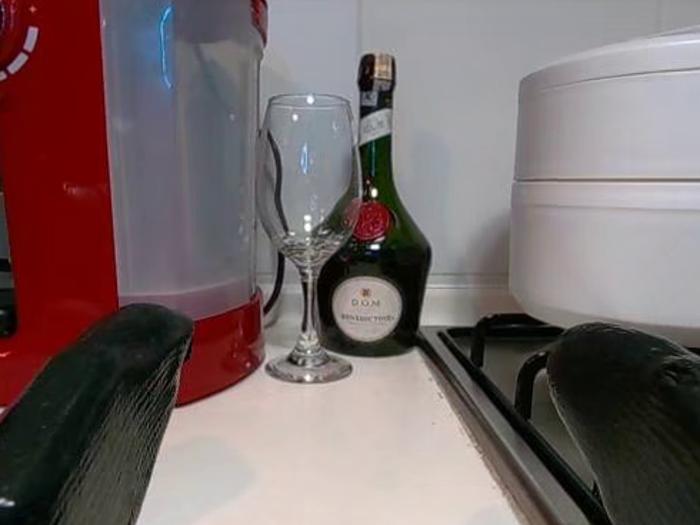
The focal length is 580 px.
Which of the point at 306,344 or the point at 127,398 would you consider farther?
the point at 306,344

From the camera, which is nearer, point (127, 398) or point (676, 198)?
point (127, 398)

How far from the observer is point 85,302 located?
34.2 centimetres

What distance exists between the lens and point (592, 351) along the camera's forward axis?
0.091m

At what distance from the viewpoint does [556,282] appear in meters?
0.380

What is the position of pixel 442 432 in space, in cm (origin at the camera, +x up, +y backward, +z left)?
(-9.8, -33.0, -5.3)

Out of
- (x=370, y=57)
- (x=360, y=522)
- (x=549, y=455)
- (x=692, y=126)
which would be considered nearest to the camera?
(x=360, y=522)

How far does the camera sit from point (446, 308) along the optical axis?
571 millimetres

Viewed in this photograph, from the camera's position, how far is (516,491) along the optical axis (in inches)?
10.25

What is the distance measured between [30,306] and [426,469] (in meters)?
0.252

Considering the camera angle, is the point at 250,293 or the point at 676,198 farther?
the point at 250,293

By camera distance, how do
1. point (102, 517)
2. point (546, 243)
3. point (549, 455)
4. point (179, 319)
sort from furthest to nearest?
point (546, 243) > point (549, 455) > point (179, 319) > point (102, 517)

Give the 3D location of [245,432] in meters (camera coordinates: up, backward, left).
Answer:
(-0.097, -0.323, 0.060)

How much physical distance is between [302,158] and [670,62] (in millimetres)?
226

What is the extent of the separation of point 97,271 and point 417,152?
325mm

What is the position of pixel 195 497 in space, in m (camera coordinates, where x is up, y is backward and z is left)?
(-0.106, -0.253, 0.070)

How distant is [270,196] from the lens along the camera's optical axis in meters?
0.409

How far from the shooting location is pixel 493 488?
26.8 centimetres

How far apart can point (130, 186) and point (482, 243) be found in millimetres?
348

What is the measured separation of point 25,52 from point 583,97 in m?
0.329

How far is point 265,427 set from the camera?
0.333 metres

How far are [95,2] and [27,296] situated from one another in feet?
0.576

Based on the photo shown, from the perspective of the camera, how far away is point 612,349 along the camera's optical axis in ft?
0.284
